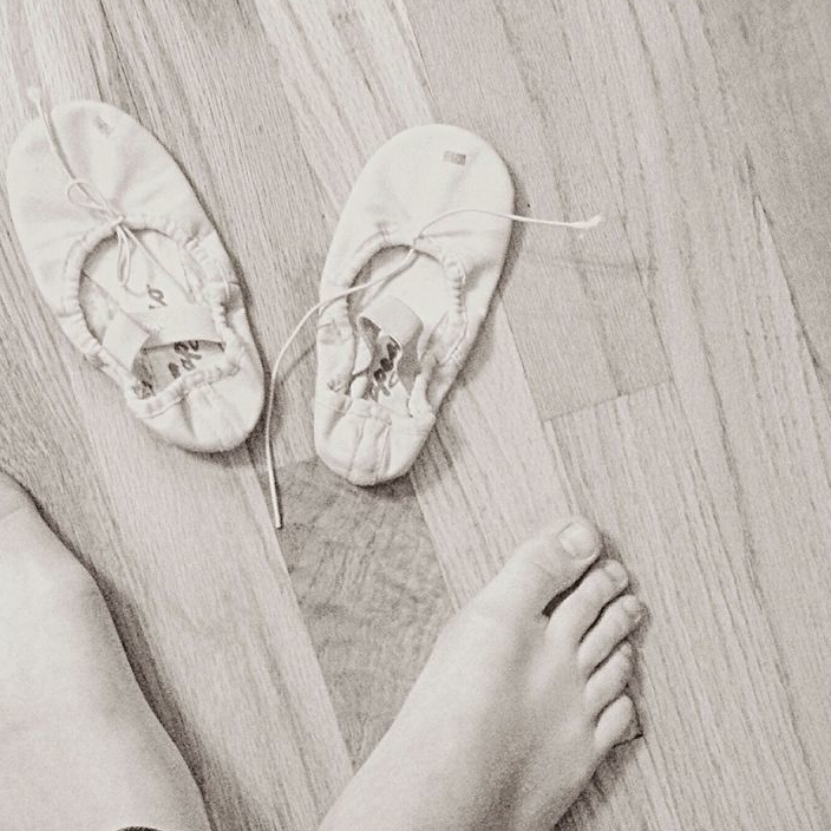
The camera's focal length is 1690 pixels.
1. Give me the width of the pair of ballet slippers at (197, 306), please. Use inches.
7.9 in
